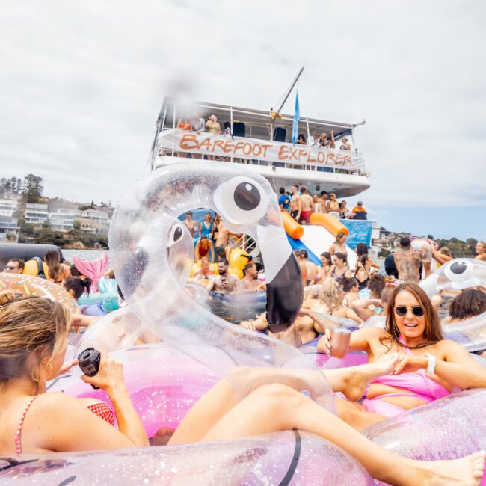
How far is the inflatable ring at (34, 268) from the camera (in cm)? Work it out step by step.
Edge pixels: (21, 272), (50, 278)
Real span ~ 33.3 cm
Span in the image = sqrt((50 - 21)**2 + (278 - 272)**2) = 30 px
Focal length ~ 370 px
Depth = focal length * real span / span in the image = 370 * 33.3 / 30 = 410.7 cm
